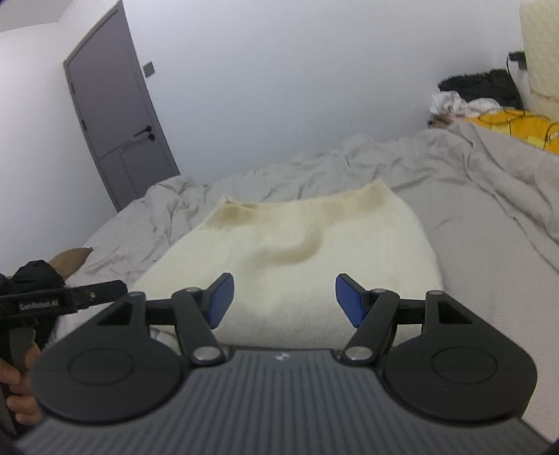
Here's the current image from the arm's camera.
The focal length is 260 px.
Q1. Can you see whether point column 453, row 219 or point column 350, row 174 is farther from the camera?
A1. point column 350, row 174

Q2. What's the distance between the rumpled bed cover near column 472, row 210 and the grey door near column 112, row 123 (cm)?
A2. 206.1

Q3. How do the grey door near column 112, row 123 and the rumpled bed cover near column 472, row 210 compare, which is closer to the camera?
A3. rumpled bed cover

